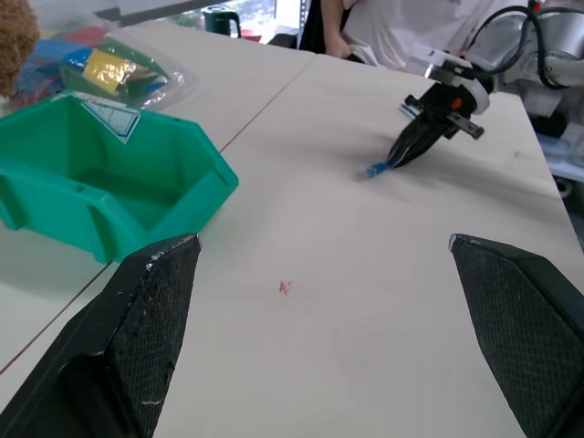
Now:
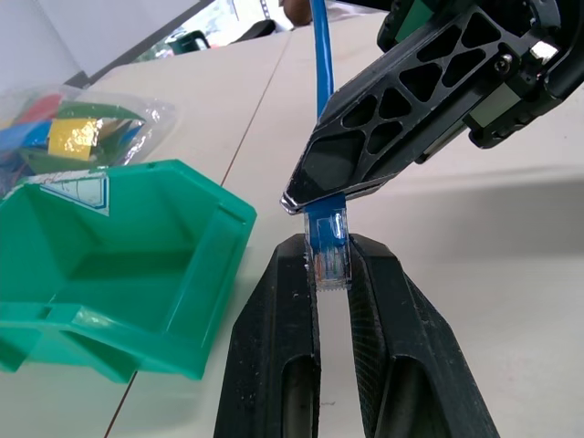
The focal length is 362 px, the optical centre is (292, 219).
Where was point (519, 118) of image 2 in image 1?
moved
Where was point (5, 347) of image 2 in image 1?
[18, 209]
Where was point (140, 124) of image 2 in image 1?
[166, 82]
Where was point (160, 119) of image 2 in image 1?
[183, 84]
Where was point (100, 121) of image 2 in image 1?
[134, 67]
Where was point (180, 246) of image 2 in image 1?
[171, 187]
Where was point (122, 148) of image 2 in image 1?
[144, 95]
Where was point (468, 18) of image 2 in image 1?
moved
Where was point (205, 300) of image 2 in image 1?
[183, 227]
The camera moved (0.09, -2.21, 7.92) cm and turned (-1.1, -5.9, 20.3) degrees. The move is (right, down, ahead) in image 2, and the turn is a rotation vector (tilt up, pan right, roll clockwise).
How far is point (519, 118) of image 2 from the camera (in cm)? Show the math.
Same point in image 1: it moved, so can't triangulate
Estimated depth ~ 10.6 cm
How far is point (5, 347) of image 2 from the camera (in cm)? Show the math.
Same point in image 1: (18, 209)
Lens distortion: small
Corrected for the turn = (18, 209) rotated by (1.1, 5.9, -20.3) degrees = (83, 286)
Parallax in x = 83 - 5 = 78 px
Pixels from centre = 83 - 292 = -209 px
Depth = (focal length * move right - pixels from centre * move ahead) / parallax = (362 * 0.09 - (-209) * 7.92) / 78 = (32.58 - (-1655.28)) / 78 = 1687.86 / 78 = 21.6 cm
